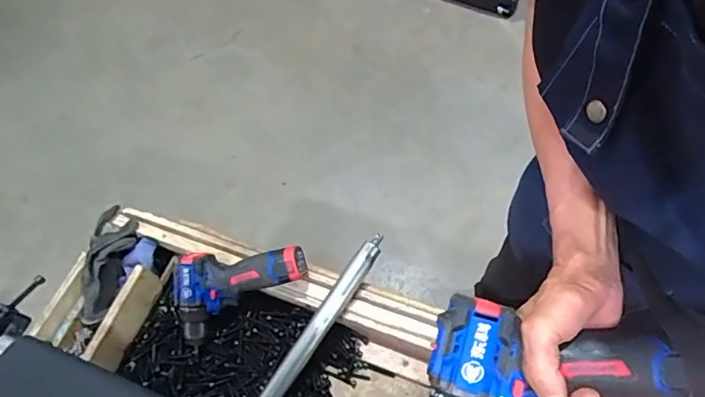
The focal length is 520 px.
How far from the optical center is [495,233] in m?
1.414

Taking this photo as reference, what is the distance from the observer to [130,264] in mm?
868

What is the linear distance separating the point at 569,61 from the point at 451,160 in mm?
1268

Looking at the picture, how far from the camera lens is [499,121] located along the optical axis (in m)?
1.631

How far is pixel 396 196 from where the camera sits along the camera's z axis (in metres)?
1.519

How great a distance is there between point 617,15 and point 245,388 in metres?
0.715

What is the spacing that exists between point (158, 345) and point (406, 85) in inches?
48.28

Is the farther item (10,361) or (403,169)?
(403,169)

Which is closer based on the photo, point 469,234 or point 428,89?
point 469,234

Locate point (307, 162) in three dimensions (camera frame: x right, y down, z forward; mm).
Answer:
(-149, -119, 1748)

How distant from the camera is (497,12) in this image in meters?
1.861

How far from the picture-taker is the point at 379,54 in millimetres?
1824

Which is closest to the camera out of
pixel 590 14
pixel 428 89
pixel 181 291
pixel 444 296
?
pixel 590 14

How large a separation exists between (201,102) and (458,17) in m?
0.965

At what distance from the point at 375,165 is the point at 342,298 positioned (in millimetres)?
878

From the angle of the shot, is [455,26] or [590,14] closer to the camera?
[590,14]

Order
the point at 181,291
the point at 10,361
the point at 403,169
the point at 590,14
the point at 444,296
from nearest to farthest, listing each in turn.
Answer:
the point at 590,14, the point at 10,361, the point at 181,291, the point at 444,296, the point at 403,169

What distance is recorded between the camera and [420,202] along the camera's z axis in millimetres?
1506

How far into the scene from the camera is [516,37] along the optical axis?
181.5 cm

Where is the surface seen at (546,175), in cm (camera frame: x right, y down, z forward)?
(16.3, -1.9, 42.5)

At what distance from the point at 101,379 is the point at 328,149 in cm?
132.2

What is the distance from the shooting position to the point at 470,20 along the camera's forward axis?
188.2 centimetres

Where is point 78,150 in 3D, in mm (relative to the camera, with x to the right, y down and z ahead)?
(-848, -147, 1656)
